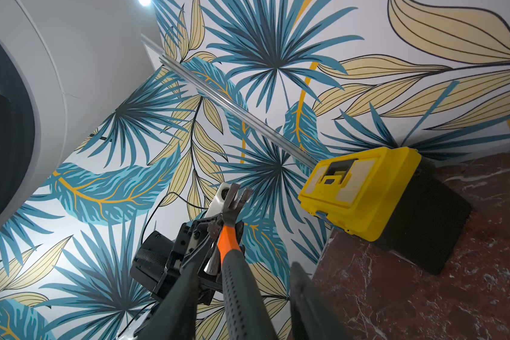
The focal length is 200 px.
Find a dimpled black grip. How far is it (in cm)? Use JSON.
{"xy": [249, 325], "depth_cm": 6.1}
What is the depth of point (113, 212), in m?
0.710
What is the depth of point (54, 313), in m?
0.620
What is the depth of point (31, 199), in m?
0.683
